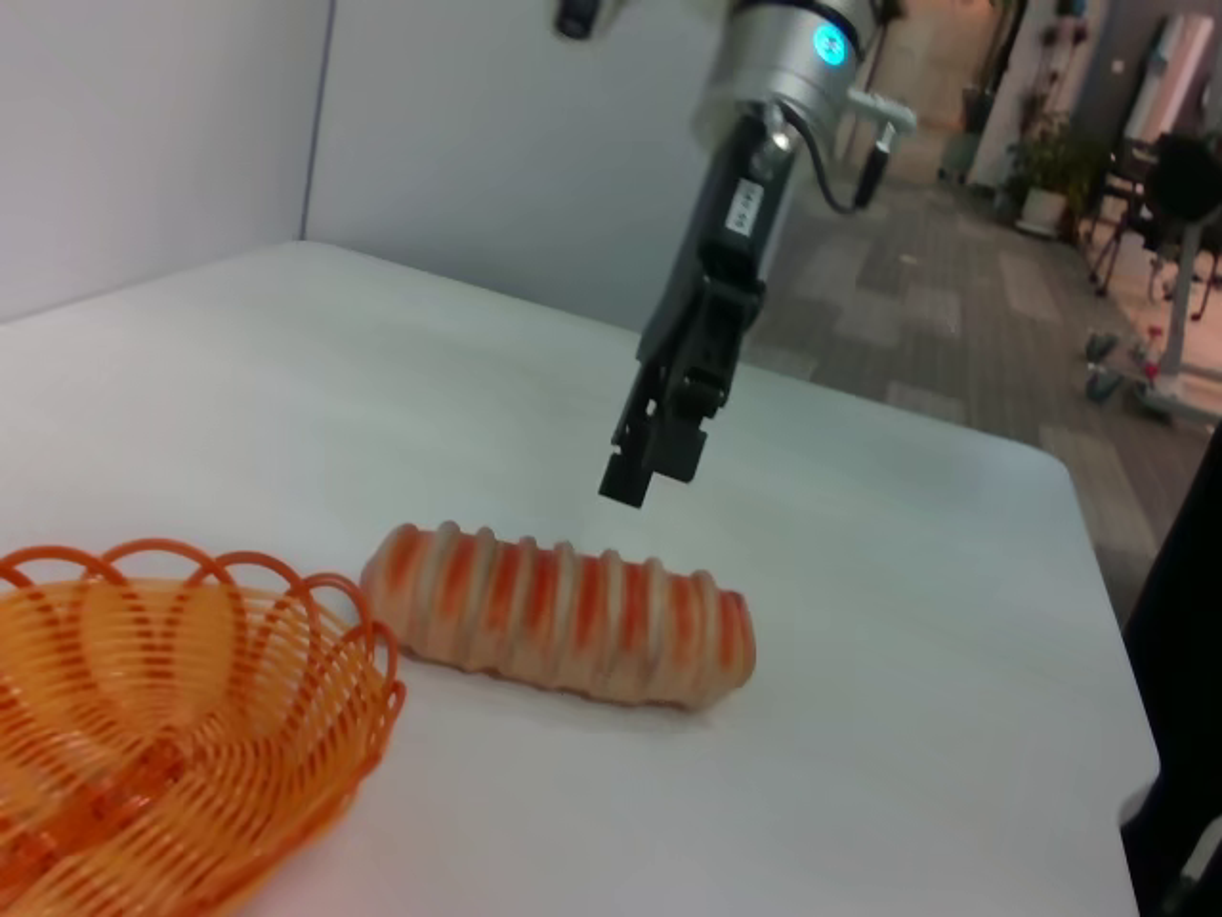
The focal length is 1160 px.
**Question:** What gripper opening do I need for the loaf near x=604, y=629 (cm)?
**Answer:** Approximately 5.2 centimetres.

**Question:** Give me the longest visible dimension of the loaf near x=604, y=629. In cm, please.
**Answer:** About 15.2 centimetres.

